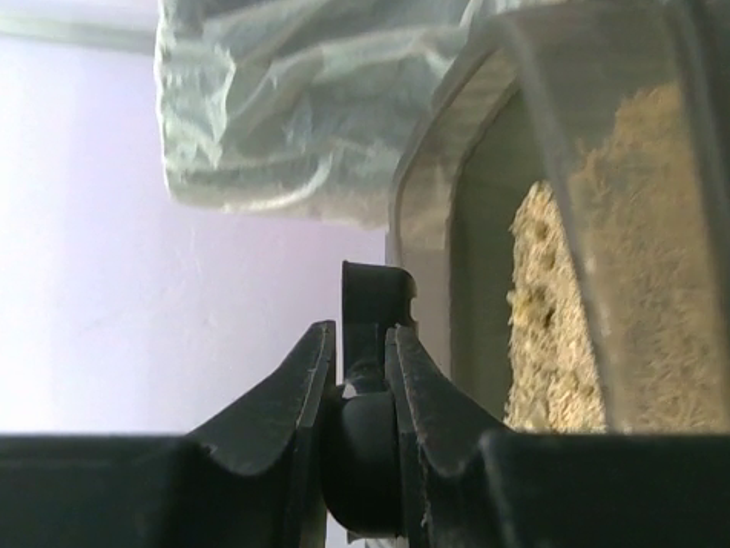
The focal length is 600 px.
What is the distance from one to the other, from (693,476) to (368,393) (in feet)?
0.264

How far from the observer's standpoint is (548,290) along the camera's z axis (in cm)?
39.0

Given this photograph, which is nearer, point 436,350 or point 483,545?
point 483,545

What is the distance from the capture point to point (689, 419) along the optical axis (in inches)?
6.78

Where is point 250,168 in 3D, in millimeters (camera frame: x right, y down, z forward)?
(-87, -81, 459)

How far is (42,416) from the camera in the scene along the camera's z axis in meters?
0.860

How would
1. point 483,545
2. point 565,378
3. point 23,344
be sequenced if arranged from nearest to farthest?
point 483,545 → point 565,378 → point 23,344

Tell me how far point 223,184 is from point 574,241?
0.339 meters

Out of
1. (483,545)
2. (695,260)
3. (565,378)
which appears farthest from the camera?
(565,378)

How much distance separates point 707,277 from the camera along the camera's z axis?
18.0cm

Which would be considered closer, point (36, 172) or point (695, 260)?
point (695, 260)

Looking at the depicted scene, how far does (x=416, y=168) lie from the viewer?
0.369 meters

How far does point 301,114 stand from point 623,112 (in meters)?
0.269

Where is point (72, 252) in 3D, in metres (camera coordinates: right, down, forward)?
(-0.433, -0.032, 0.894)

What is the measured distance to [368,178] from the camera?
48.8 centimetres

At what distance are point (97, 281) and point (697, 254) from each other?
86.9 centimetres

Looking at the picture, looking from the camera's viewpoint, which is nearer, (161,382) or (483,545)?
(483,545)

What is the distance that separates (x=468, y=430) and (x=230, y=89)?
0.357 meters

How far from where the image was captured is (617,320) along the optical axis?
0.600 ft

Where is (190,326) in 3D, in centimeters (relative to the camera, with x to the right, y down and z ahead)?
(-26.1, 7.8, 91.0)

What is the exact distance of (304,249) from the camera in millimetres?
955

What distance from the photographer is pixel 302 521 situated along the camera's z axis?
0.072 m

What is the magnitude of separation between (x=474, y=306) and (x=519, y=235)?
5.8 centimetres
